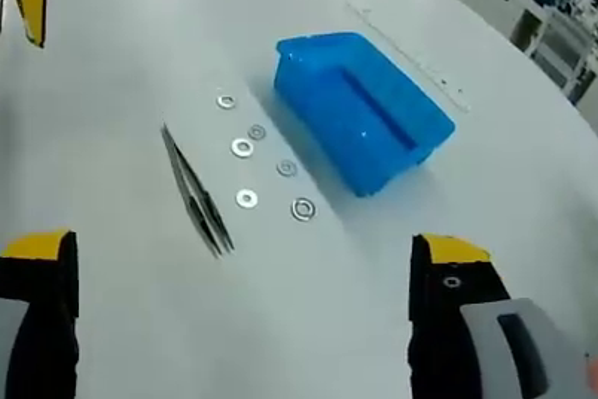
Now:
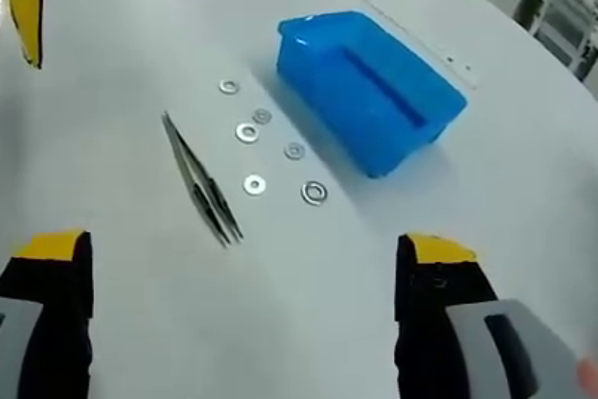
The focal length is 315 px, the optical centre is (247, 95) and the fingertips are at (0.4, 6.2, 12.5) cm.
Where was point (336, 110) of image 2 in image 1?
[329, 130]
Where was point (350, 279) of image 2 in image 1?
[336, 294]
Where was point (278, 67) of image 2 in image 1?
[275, 84]
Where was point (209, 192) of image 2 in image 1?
[204, 205]
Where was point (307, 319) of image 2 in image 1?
[293, 330]
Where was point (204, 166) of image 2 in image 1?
[200, 179]
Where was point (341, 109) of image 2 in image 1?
[333, 129]
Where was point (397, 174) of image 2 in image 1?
[384, 195]
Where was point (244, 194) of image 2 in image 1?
[236, 207]
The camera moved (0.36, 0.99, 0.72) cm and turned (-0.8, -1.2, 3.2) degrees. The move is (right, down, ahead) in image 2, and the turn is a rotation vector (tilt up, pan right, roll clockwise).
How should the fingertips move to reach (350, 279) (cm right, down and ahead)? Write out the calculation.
In image 1: (336, 294)
Lens distortion: too large to triangulate
Depth by eye ~ 17.5 cm
Right of the camera ~ 6.8 cm
Down from the camera ~ 12.1 cm
Offset = (right, down, depth) - fingertips = (6.8, 12.1, 17.5) - (0.4, 6.2, 12.5) = (6.4, 5.9, 5.0) cm
Would the fingertips close on that exact spot? no
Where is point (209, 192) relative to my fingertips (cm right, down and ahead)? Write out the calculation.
In image 1: (204, 205)
Lens distortion: too large to triangulate
Depth by eye ~ 21.3 cm
Right of the camera ~ -2.7 cm
Down from the camera ~ 6.8 cm
Offset = (right, down, depth) - fingertips = (-2.7, 6.8, 21.3) - (0.4, 6.2, 12.5) = (-3.1, 0.6, 8.8) cm
Would the fingertips close on that exact spot? no
